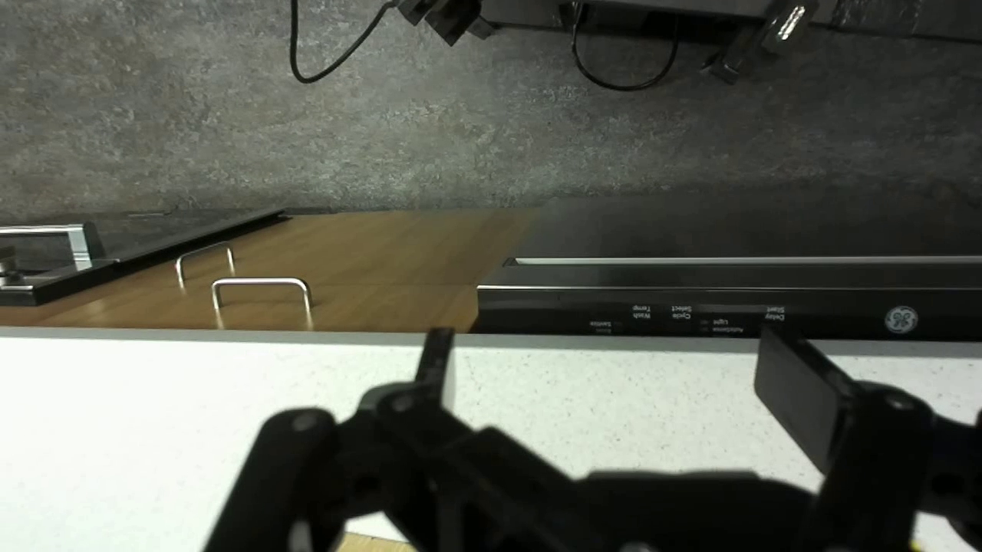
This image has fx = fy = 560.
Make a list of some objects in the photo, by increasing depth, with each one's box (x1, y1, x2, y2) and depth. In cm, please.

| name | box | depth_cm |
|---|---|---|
| black dishwasher | [475, 189, 982, 340] | 49.9 |
| wooden cabinet | [0, 209, 535, 332] | 70.7 |

